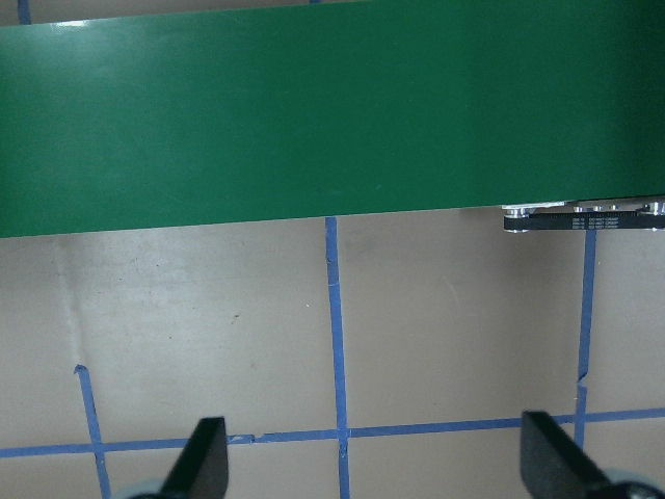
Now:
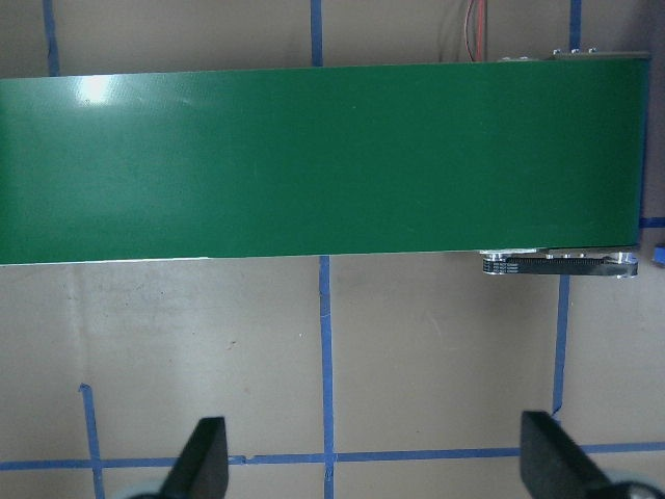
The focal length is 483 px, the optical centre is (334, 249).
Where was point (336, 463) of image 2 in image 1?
[349, 438]
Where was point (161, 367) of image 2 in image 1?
[161, 345]
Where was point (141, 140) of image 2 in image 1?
[124, 95]
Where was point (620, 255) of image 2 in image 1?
[656, 205]
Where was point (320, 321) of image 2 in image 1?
[328, 290]
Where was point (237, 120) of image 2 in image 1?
[229, 67]
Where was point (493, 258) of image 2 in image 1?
[514, 214]
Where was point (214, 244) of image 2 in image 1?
[210, 209]
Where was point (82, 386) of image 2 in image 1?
[78, 367]
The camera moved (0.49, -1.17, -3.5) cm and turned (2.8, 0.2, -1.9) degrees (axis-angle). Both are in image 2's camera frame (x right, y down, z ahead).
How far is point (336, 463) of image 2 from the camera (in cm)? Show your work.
Same point in image 1: (349, 438)
Lens distortion: small
Without the rotation = (349, 438) rotated by (-2.8, -0.2, 1.9) degrees = (341, 466)
Parallax in x = 341 - 336 = 5 px, too small to triangulate
Depth by eye: about 50.6 cm
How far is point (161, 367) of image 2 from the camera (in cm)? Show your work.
Same point in image 1: (161, 345)
Lens distortion: small
Without the rotation = (161, 345) rotated by (-2.8, -0.2, 1.9) degrees = (154, 364)
Parallax in x = 154 - 161 = -7 px, too small to triangulate
Depth by eye: about 48.8 cm
